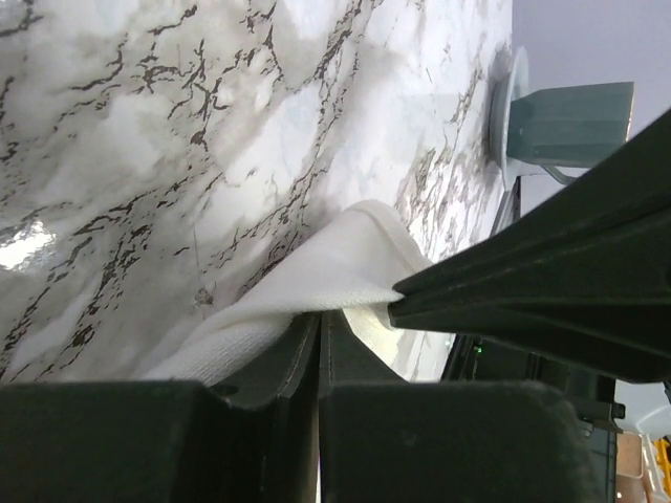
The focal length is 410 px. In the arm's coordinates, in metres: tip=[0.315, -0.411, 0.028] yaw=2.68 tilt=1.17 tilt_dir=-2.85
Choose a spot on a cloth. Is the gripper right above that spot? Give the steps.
Cloth: at (348, 266)
Where the gripper would land: (320, 308)
Error right in the picture ≈ -0.006 m, after correcting for the viewing angle (in raw pixels, the point is right of the landing spot)
Error up in the picture ≈ 0.018 m
Picture right, in the arm's axes = (cos(yaw), sin(yaw)) = (cos(2.68), sin(2.68)) = (-0.895, 0.445)
Picture up, in the arm's axes = (-sin(yaw), cos(yaw)) = (-0.445, -0.895)
Move = error right × picture right + error up × picture up = -0.006 × (-0.895, 0.445) + 0.018 × (-0.445, -0.895) = (-0.003, -0.019) m
Goal = tip + move = (0.315, -0.411) + (-0.003, -0.019) = (0.312, -0.430) m
Distance to move = √((-0.003)² + (-0.019)²) = 0.019 m
Lined up (within 0.02 m)? 0.019 < 0.02, so yes
